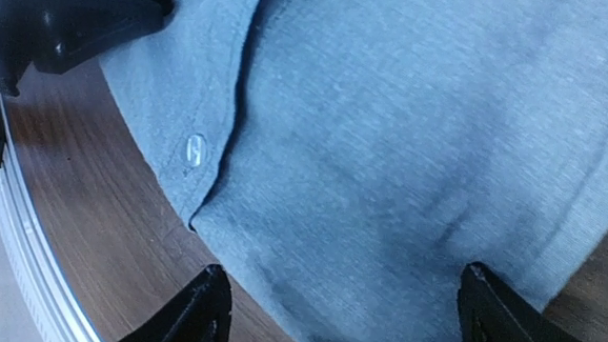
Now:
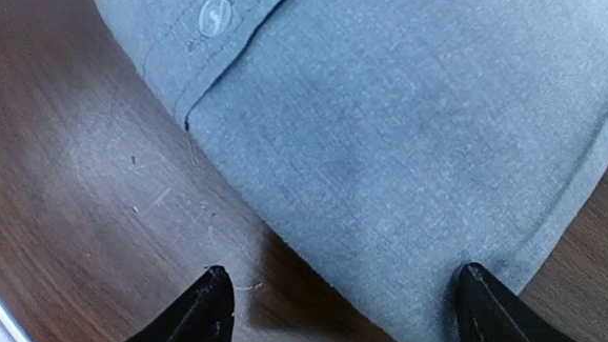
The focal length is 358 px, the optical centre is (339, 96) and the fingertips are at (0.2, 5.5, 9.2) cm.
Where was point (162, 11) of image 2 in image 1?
[164, 142]
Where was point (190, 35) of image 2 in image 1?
[183, 164]
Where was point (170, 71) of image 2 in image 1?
[174, 191]
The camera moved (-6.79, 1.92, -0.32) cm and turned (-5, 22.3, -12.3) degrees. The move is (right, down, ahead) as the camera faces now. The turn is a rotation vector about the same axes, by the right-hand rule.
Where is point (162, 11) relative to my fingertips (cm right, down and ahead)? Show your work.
In image 1: (164, 142)
Lens distortion: significant, but it mostly cancels in the depth
With the camera's turn undone = (164, 142) rotated by (5, -22.3, 12.3) degrees = (-66, 51)
Disparity in x = -66 − 162 = -228 px
Pixels from centre = -66 − 339 = -405 px
Depth = (focal length × move right − pixels from centre × move ahead) / disparity = (358 × (-6.79) − (-405) × (-0.32)) / (-228) = (-2430.82 − 129.6) / (-228) = -2560.42 / (-228) = 11.2 cm
Right of the camera ≈ -6.2 cm
Down from the camera ≈ -3.0 cm
Offset = (right, down, depth) − fingertips = (-6.2, -3.0, 11.2) − (0.2, 5.5, 9.2) = (-6.4, -8.5, 2.0) cm
Between the fingers? no
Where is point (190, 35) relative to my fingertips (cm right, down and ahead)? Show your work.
In image 1: (183, 164)
Lens distortion: significant, but it mostly cancels in the depth
With the camera's turn undone = (183, 164) rotated by (5, -22.3, 12.3) degrees = (-38, 85)
Disparity in x = -38 − 190 = -228 px
Pixels from centre = -38 − 339 = -377 px
Depth = (focal length × move right − pixels from centre × move ahead) / disparity = (358 × (-6.79) − (-377) × (-0.32)) / (-228) = (-2430.82 − 120.64) / (-228) = -2551.46 / (-228) = 11.2 cm
Right of the camera ≈ -5.0 cm
Down from the camera ≈ -2.1 cm
Offset = (right, down, depth) − fingertips = (-5.0, -2.1, 11.2) − (0.2, 5.5, 9.2) = (-5.2, -7.6, 2.0) cm
Between the fingers? no
